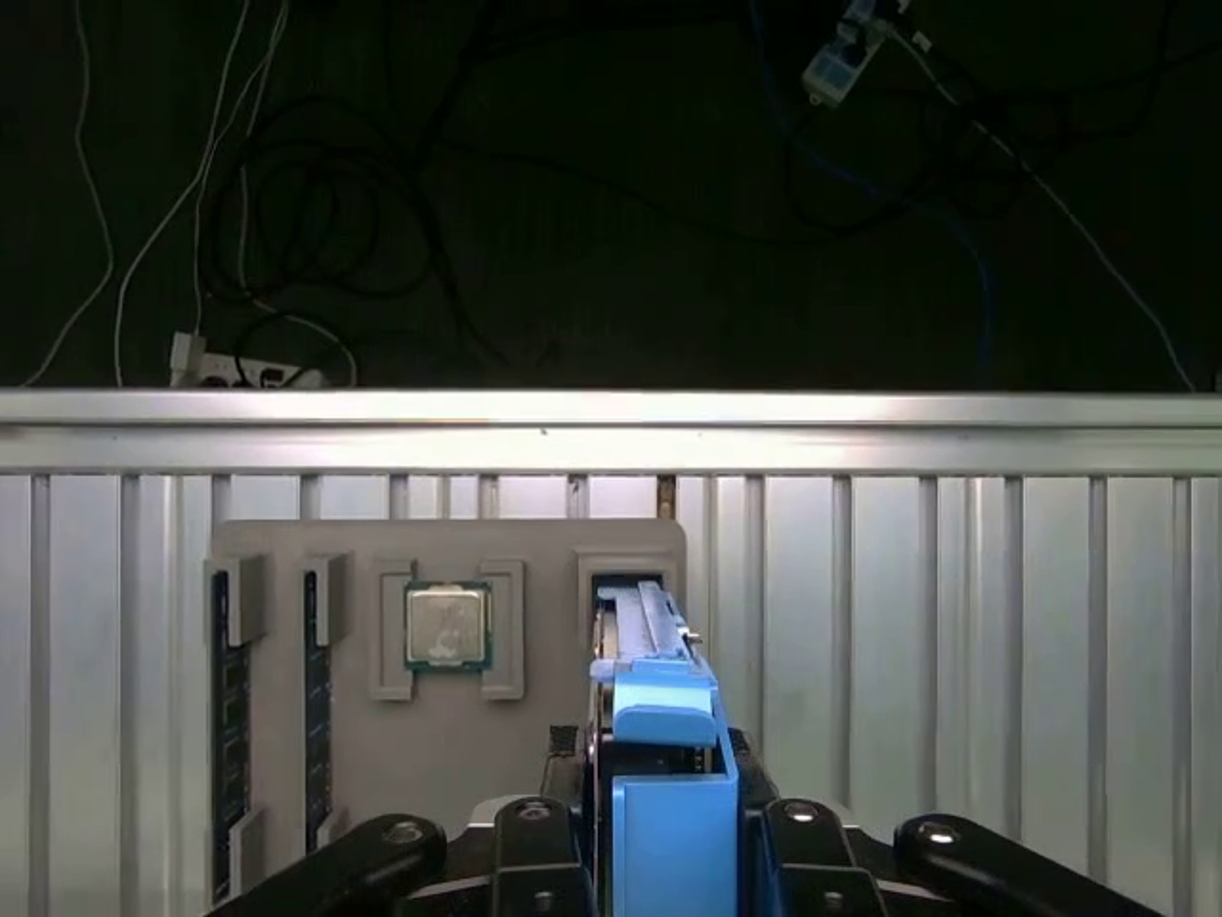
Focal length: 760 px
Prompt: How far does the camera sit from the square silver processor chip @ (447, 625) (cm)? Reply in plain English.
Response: The square silver processor chip @ (447, 625) appears at a camera distance of 31.8 cm.

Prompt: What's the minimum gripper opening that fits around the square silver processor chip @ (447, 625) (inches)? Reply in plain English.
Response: The span of the square silver processor chip @ (447, 625) from edge to edge is 1.4 in.

